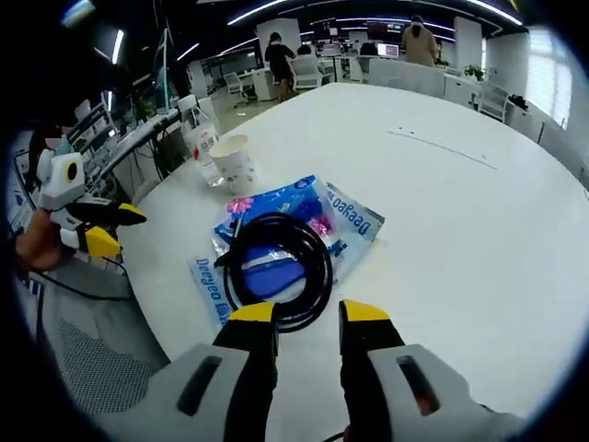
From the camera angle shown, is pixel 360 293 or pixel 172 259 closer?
pixel 360 293

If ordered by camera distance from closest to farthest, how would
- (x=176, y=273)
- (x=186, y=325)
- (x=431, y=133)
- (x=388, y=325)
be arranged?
(x=388, y=325), (x=186, y=325), (x=176, y=273), (x=431, y=133)

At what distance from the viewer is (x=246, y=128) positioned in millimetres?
536

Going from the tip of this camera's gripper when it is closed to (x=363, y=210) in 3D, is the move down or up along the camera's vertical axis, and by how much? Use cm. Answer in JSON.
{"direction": "up", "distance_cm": 6.1}

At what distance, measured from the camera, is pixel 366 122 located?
1.451 ft

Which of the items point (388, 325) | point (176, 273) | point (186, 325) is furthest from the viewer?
point (176, 273)

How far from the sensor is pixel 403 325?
14.4cm

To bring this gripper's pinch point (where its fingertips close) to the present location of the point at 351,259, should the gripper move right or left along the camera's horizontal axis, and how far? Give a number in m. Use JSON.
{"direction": "right", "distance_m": 0.039}

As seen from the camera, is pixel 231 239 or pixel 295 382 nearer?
pixel 295 382

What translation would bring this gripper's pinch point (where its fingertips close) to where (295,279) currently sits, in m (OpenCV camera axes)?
(-0.018, 0.009, 0.061)

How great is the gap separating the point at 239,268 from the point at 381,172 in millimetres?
254

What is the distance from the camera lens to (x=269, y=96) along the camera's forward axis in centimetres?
351.4

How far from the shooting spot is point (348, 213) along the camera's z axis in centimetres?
22.0

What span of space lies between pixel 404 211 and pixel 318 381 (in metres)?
0.22

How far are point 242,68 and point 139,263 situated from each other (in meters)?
5.44

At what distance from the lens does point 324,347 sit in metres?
0.14

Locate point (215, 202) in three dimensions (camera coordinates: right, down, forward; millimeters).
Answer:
(-149, -22, 309)

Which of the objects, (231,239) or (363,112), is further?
(363,112)

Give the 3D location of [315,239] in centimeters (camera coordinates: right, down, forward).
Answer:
(1.2, 2.4, 18.9)

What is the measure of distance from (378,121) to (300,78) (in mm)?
2670

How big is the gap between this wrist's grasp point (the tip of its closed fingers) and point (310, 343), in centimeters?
6.6

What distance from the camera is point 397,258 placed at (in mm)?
193

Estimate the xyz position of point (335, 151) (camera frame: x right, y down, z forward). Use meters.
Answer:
(0.063, -0.123, 0.357)

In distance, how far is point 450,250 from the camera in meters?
0.18

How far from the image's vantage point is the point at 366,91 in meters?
0.70

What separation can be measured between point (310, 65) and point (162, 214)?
295.7 cm

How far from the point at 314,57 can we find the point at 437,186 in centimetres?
305.9
